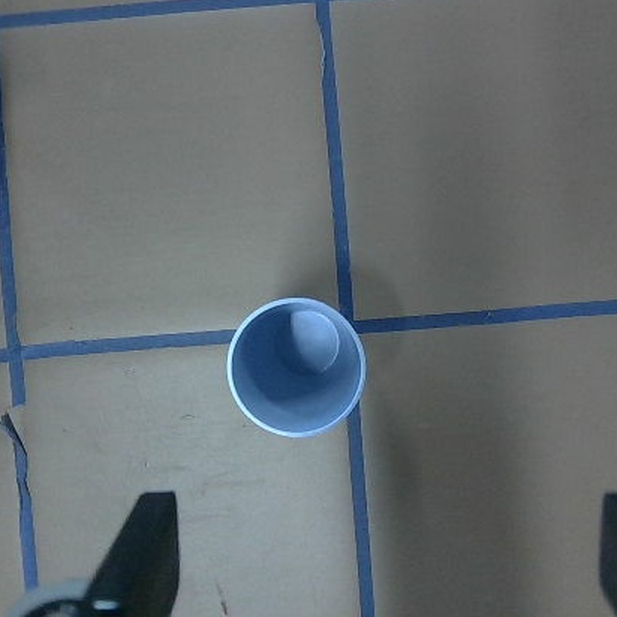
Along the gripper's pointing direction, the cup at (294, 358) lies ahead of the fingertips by 33.3 cm.
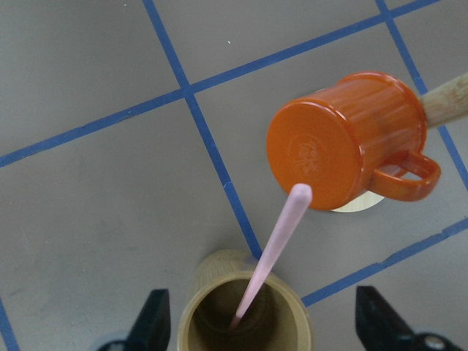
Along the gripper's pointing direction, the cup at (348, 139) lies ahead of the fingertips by 1.8 cm.
